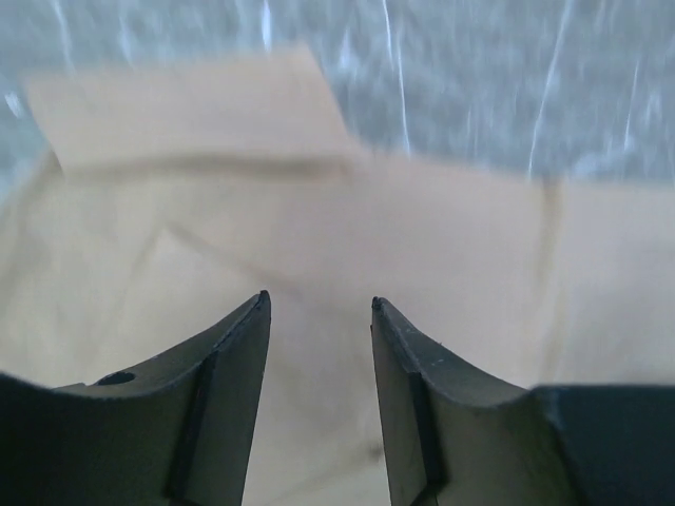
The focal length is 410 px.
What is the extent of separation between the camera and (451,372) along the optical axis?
0.082 m

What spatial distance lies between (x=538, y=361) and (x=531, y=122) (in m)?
0.218

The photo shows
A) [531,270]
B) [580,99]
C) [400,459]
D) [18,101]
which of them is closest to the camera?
[400,459]

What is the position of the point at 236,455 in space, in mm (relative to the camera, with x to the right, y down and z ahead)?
(-25, 51, 104)

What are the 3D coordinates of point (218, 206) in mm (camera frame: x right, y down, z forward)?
(-77, -33, 272)

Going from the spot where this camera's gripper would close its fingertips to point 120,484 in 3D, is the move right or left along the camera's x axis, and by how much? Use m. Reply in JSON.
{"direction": "left", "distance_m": 0.023}

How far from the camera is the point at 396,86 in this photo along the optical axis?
326 mm

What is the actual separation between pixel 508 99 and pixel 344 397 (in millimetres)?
294

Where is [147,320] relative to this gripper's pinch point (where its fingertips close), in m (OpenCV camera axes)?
(-0.111, 0.023, 0.104)

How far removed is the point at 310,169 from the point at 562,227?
252 mm

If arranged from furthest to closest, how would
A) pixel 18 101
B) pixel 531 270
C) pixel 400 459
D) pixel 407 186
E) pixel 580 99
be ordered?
pixel 580 99
pixel 531 270
pixel 407 186
pixel 18 101
pixel 400 459

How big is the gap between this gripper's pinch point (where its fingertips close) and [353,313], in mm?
158

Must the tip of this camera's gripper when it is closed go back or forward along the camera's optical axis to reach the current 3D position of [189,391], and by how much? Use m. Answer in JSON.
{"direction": "back", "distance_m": 0.078}

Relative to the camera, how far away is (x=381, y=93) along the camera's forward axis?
320 millimetres

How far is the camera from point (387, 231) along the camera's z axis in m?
0.318

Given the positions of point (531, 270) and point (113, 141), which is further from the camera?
point (531, 270)

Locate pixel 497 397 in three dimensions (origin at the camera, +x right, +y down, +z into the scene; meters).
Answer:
(0.026, 0.023, 0.065)

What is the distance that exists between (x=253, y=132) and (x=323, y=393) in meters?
0.189

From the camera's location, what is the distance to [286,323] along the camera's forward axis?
0.935ft

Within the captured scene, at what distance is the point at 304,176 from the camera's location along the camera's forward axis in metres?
0.295

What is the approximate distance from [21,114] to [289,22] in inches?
7.12

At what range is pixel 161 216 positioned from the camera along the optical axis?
0.259 meters

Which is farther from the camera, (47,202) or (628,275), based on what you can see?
(628,275)

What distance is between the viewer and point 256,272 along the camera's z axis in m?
0.280

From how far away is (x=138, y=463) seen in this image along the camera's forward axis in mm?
58

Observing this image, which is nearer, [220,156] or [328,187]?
[220,156]

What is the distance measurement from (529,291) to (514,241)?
48 millimetres
